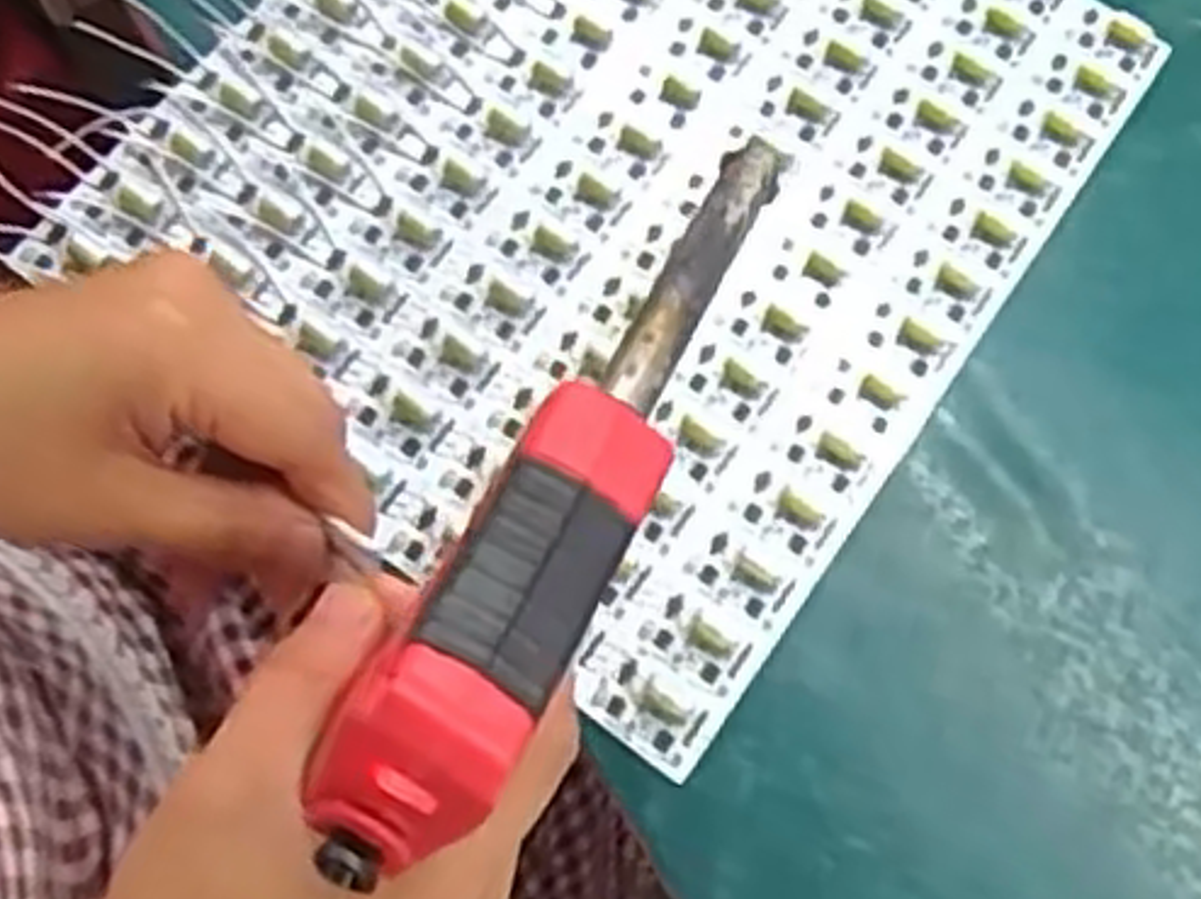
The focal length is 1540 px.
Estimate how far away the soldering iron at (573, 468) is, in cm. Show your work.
Edge pixels: (780, 170), (317, 869)
Real span across the line of sight ≈ 16.9 cm
Span in the image = √((780 − 317)² + (869 − 170)²) = 838 px
Distance = focal length × real span ÷ span in the image = 1540 × 16.9 ÷ 838 = 31.1 cm
